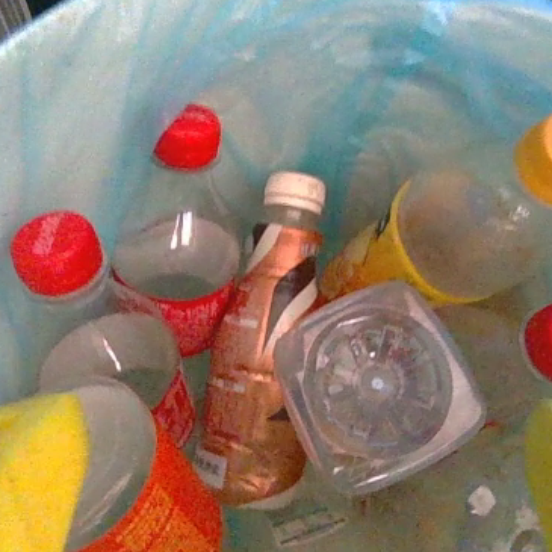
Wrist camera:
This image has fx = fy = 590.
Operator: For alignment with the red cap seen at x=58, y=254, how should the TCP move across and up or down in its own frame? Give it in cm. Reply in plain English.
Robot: The sideways and vertical offset from the gripper's axis to the red cap seen at x=58, y=254 is 8.6 centimeters left and 3.3 centimeters down.
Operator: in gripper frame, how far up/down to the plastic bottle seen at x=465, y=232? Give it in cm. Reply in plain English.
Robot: The TCP, moving up or down in gripper coordinates to center on the plastic bottle seen at x=465, y=232, needs to go 4.4 centimeters down.
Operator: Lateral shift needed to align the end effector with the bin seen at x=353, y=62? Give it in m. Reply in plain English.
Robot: The side-to-side move that centers the gripper on the bin seen at x=353, y=62 is 0.020 meters right.
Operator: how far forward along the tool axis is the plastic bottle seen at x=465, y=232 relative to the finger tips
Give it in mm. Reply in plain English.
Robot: Along where the gripper points, the separation between its tips and the plastic bottle seen at x=465, y=232 is 146 millimeters.
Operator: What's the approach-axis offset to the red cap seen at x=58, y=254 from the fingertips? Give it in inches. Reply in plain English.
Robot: Along the tool axis, the red cap seen at x=58, y=254 sits beyond the tool tip by 4.2 inches.
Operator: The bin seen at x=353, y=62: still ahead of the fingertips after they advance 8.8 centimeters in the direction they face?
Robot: yep
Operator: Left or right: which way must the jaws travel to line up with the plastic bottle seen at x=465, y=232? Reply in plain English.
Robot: Aligning the TCP with the plastic bottle seen at x=465, y=232 requires a shift to the right.
